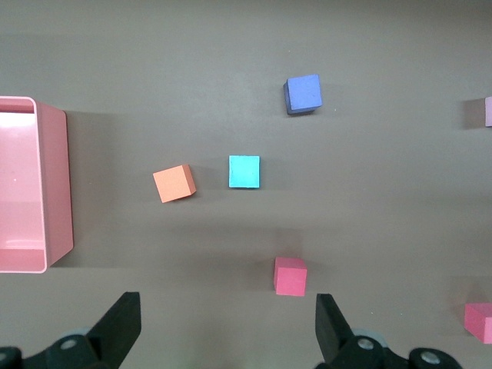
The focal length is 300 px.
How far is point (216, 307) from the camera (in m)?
0.671
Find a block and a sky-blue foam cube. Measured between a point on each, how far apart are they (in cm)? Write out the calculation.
Block: pixel (174, 182), depth: about 57.4 cm
Sky-blue foam cube: pixel (243, 167), depth: about 57.2 cm
Offset in the image plane: about 13.5 cm
Depth offset = 57.4 - 57.2 = 0.2 cm
Distance = sqrt(offset in the image plane^2 + depth offset^2) = sqrt(13.5^2 + 0.2^2) = 13.5 cm
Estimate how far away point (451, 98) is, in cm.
61.4
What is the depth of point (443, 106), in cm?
61.6
